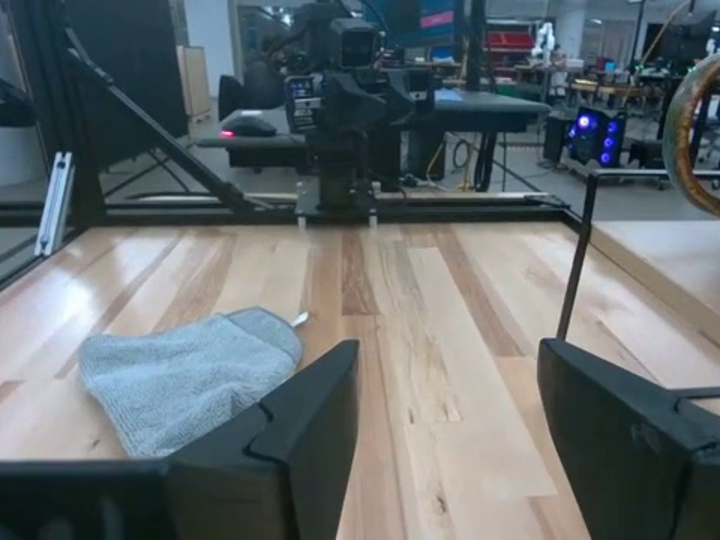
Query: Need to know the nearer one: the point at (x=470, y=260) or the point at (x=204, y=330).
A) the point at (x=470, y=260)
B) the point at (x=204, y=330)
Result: B
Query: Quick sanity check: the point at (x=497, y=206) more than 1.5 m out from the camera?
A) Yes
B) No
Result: B
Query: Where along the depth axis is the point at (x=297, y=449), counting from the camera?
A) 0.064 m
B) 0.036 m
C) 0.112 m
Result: A
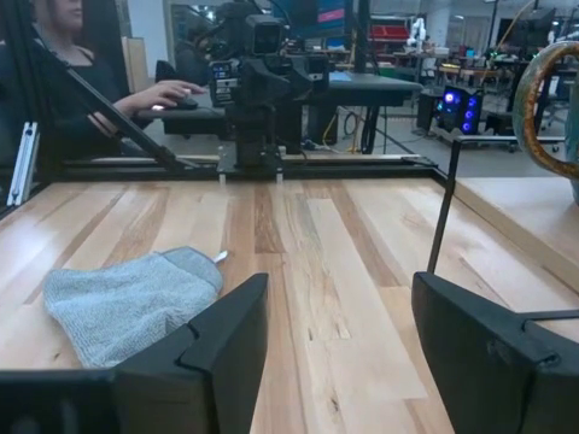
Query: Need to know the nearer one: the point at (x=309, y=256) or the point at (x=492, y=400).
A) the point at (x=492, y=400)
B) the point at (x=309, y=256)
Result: A
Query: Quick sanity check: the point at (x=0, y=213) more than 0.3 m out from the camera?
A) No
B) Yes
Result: B
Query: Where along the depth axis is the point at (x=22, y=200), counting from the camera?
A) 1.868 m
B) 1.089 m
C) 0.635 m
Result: C
